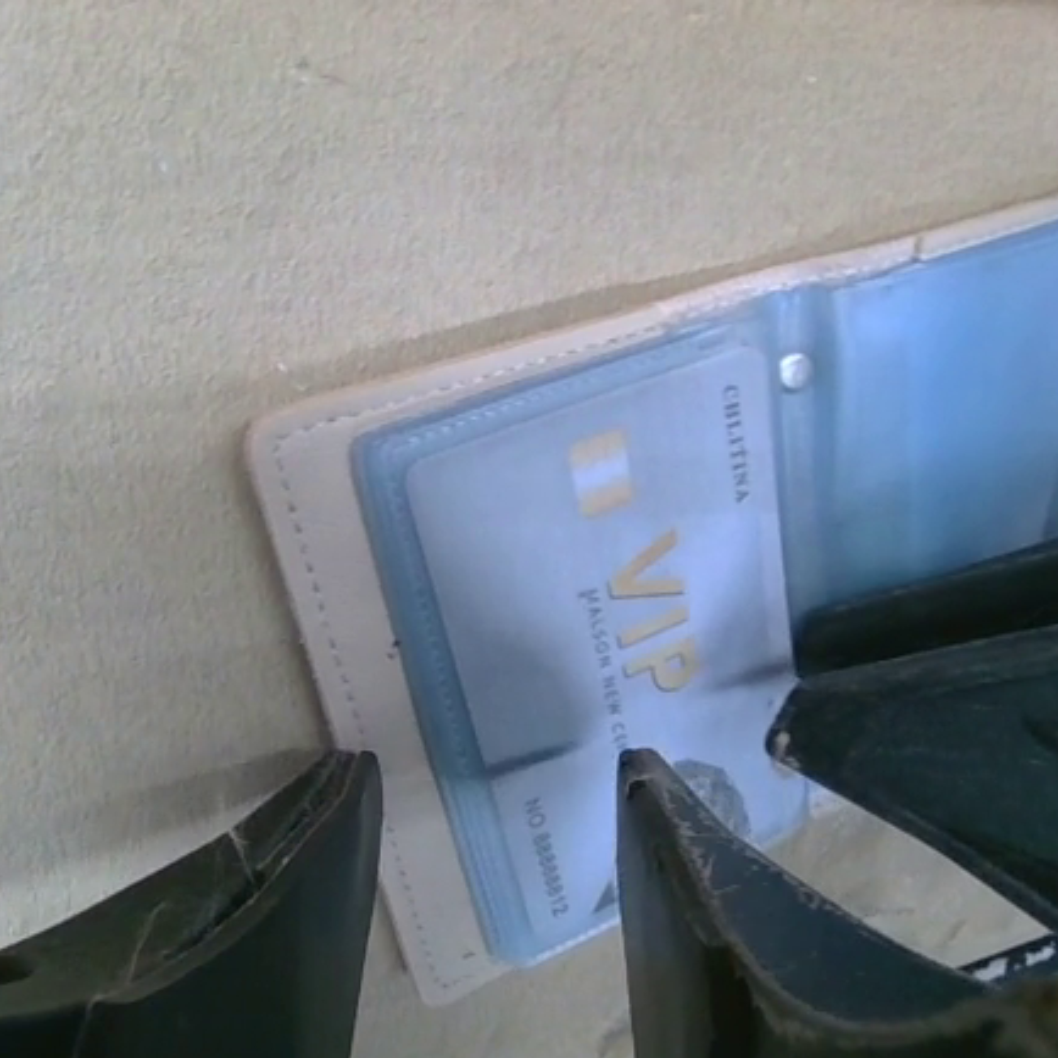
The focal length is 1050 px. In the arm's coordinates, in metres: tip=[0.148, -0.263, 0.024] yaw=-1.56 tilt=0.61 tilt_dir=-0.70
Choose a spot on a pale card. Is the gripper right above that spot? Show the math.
Pale card: pixel (596, 610)
Spot straight below the gripper: (459, 726)
Error right in the picture ≈ 0.022 m
Error up in the picture ≈ 0.016 m
Picture right, in the arm's axes = (cos(yaw), sin(yaw)) = (cos(-1.56), sin(-1.56)) = (0.011, -1.000)
Picture up, in the arm's axes = (-sin(yaw), cos(yaw)) = (1.000, 0.011)
Move = error right × picture right + error up × picture up = 0.022 × (0.011, -1.000) + 0.016 × (1.000, 0.011) = (0.016, -0.022) m
New position = tip + move = (0.148, -0.263) + (0.016, -0.022) = (0.164, -0.285) m
Length of the move = √(0.016² + (-0.022)²) = 0.027 m
Lined up (within 0.02 m)? 0.027 ≥ 0.02, so no
